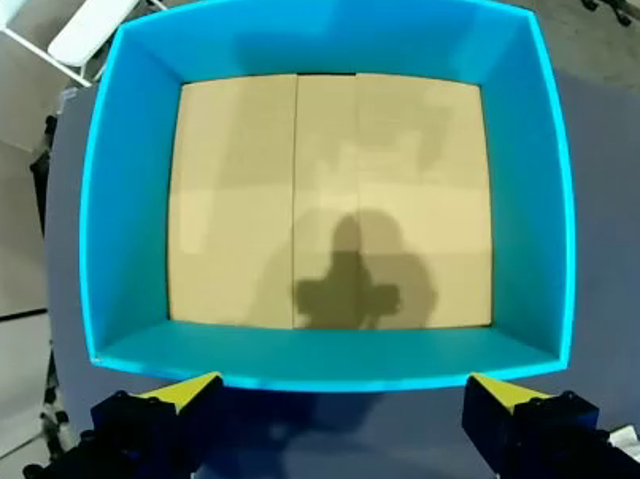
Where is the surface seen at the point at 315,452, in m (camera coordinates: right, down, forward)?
(-0.010, 0.248, 0.336)

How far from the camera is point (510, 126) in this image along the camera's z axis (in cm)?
27.2

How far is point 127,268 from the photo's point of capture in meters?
0.277

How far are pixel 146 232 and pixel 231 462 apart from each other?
291mm

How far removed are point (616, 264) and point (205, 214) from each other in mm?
520

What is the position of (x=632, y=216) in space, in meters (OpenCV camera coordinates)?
(0.433, -0.038, 0.316)

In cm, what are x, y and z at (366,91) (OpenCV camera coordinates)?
(4.8, -16.4, 34.2)

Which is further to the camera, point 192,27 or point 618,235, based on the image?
point 618,235

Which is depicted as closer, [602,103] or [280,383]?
[280,383]

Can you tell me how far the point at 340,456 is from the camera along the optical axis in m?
0.333

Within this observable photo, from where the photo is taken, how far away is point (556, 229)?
0.676 feet

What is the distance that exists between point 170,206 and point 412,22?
1.019ft

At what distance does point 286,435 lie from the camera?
339 mm

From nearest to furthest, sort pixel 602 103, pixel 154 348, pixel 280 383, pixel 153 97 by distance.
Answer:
pixel 280 383, pixel 154 348, pixel 153 97, pixel 602 103

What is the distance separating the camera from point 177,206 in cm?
35.2

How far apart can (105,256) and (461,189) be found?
34.9 cm

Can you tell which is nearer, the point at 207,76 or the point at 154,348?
the point at 154,348

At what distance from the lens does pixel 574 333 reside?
12.53 inches

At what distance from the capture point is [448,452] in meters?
0.324

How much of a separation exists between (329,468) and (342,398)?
0.101 m

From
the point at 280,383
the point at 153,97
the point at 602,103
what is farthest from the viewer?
the point at 602,103

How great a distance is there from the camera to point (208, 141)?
352mm

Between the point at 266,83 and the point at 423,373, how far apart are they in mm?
331
